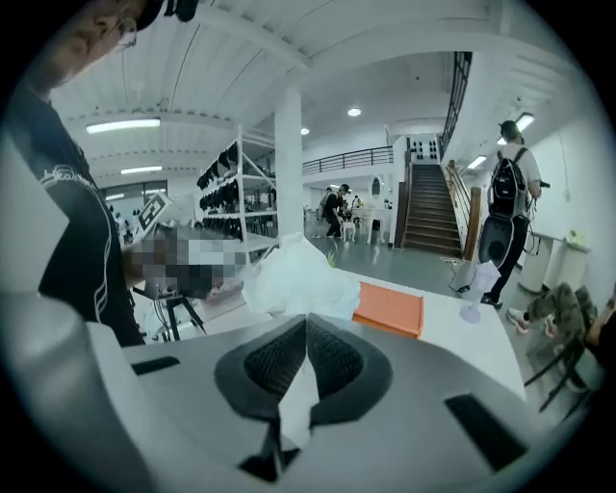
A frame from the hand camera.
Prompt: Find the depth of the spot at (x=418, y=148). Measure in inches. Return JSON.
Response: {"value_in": 157.6}

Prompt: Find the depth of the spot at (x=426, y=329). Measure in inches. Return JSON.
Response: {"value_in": 11.9}

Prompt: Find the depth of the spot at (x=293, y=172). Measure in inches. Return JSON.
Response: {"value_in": 61.9}

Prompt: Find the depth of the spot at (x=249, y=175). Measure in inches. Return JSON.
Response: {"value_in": 55.6}

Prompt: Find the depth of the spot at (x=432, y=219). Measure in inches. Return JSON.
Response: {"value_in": 104.1}

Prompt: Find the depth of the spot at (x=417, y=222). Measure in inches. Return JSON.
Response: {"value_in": 109.5}

